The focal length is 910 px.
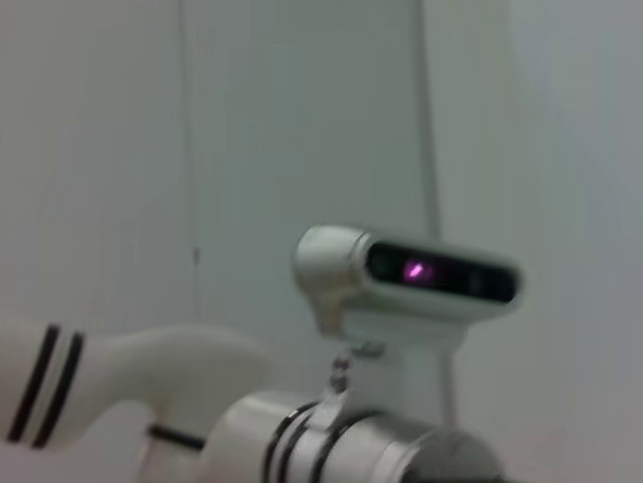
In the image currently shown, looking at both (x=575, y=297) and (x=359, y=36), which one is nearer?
(x=575, y=297)

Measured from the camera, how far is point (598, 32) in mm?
809

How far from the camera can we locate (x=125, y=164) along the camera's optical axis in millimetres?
1341

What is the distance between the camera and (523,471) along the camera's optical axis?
1084 mm

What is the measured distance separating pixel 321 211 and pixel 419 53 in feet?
0.94

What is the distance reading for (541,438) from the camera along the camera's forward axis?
102.2 cm

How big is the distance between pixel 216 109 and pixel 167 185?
0.13m

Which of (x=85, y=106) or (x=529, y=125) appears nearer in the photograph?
(x=529, y=125)

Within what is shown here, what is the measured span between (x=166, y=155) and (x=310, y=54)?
0.26m

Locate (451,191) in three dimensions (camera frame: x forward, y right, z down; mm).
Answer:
(1278, 183, -70)

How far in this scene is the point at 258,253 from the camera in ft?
4.41

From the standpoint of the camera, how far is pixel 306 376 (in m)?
1.34

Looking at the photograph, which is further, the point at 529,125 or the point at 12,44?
the point at 12,44

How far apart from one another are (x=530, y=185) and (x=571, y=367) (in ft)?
0.66

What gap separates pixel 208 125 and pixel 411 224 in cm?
33.5

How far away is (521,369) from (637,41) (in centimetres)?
44.8

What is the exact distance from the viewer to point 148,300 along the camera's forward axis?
133.3cm

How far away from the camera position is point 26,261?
1.32 metres

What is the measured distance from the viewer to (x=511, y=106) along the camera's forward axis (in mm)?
1025

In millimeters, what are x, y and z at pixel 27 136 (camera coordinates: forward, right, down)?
(1332, -417, -151)

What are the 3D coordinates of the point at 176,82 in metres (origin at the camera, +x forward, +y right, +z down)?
(1.353, -0.212, -0.236)
